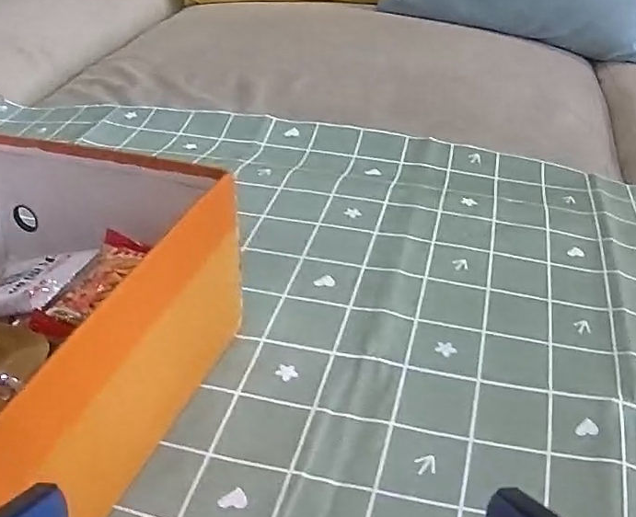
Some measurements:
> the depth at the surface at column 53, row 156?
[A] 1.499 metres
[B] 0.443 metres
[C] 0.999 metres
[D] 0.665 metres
B
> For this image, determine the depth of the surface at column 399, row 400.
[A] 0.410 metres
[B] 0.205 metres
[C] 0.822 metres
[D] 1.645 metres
A
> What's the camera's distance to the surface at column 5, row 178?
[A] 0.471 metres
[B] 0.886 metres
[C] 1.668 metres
A
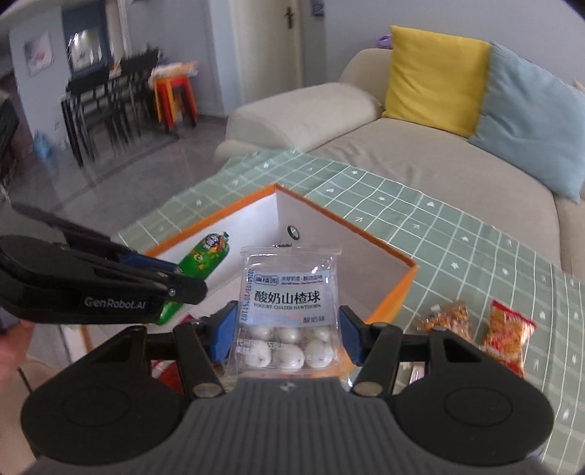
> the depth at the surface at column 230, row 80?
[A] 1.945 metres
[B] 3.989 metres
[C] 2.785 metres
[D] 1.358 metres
A
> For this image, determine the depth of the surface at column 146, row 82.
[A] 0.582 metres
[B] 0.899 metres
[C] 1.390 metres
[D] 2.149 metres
D
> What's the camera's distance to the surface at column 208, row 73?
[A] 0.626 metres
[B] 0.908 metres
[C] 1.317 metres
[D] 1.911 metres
D
